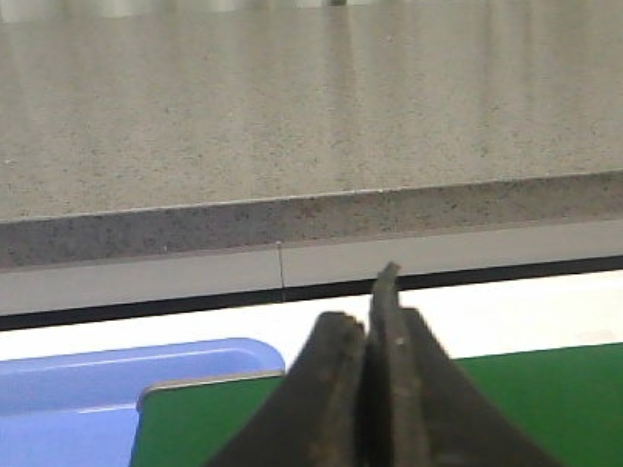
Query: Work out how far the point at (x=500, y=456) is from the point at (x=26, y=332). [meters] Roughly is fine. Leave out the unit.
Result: 0.59
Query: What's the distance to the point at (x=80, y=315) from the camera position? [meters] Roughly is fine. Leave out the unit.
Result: 0.62
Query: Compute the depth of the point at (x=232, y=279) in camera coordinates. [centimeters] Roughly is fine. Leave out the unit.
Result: 61
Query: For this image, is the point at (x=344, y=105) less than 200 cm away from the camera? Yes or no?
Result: Yes.
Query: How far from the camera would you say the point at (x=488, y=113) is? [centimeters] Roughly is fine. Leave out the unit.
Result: 68
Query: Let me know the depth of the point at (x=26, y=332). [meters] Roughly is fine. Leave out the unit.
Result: 0.61
